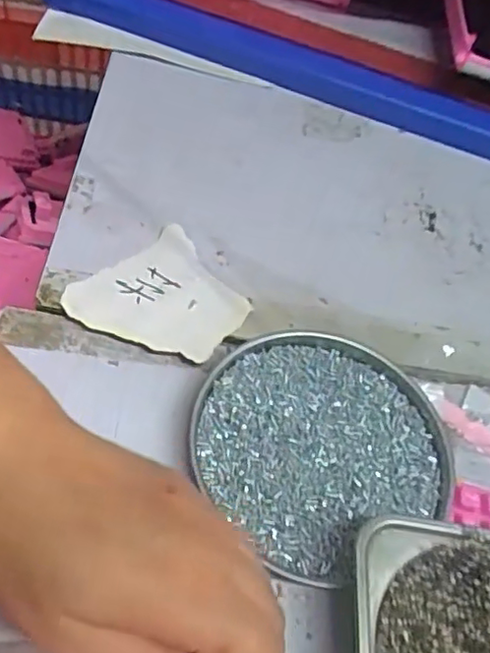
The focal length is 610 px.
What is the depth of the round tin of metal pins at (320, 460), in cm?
33.2
